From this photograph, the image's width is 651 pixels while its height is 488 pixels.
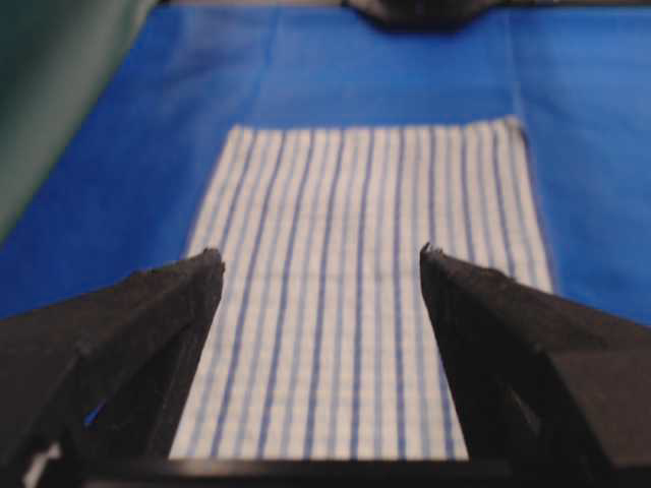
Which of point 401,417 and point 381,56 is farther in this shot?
point 381,56

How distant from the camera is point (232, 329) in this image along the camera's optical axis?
44.7cm

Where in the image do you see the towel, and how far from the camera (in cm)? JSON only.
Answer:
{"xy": [367, 183], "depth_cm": 55.2}

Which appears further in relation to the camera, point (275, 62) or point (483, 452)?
point (275, 62)

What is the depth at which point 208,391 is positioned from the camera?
16.16 inches

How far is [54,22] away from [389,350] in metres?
0.474

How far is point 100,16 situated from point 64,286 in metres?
0.374

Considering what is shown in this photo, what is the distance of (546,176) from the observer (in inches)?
21.25

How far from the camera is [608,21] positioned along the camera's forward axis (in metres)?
0.739

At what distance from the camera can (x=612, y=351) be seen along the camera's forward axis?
0.092 metres

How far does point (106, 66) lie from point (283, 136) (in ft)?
0.815

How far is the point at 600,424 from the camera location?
0.287 feet

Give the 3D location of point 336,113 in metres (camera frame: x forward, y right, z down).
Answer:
(0.637, 0.022, -0.125)

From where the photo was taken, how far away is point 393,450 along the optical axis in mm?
369

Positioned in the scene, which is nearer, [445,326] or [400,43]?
[445,326]

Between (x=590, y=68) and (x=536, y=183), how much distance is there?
0.210 meters

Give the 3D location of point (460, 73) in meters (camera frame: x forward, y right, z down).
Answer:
(0.675, 0.153, -0.174)

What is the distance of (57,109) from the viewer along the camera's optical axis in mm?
625
